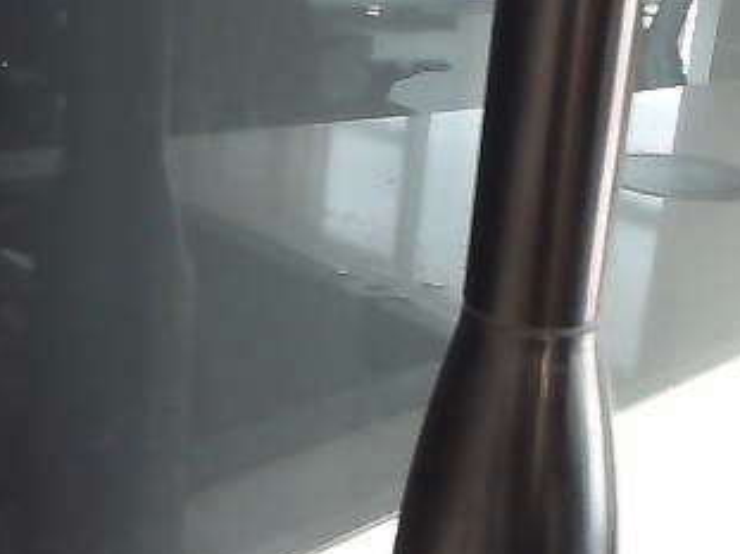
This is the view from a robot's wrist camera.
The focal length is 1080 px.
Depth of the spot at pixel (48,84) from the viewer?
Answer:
19.8 cm
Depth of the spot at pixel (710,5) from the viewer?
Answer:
34.2 cm
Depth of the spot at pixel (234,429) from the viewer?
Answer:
25.1 cm
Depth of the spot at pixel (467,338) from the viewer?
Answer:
18.3 cm
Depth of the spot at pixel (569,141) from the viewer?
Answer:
16.6 cm
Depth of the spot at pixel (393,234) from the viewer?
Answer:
26.6 cm
